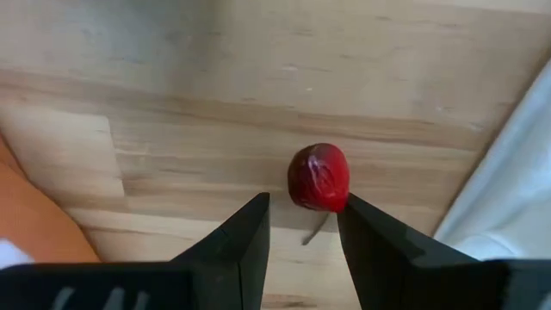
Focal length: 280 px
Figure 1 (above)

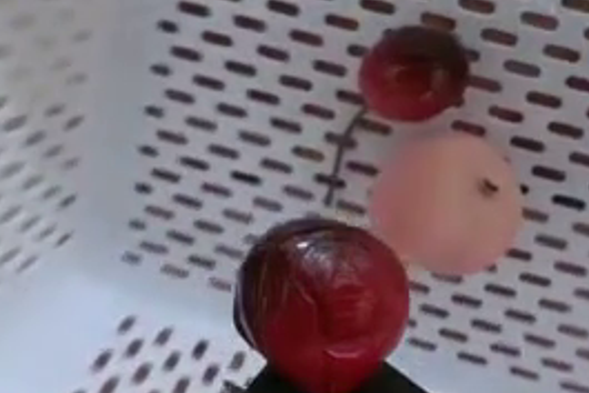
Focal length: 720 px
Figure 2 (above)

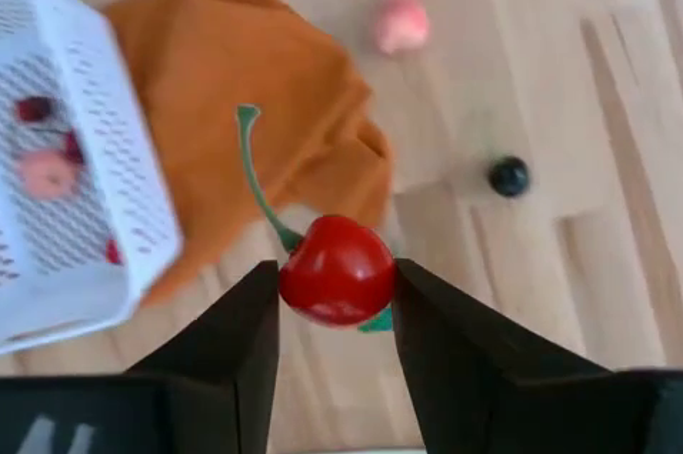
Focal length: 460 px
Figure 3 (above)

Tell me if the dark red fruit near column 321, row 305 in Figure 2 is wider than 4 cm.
no
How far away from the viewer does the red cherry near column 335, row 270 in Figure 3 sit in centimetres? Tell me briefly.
About 9.9 cm from the camera.
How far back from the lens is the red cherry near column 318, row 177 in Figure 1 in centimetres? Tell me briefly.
Maybe 9.3 cm.
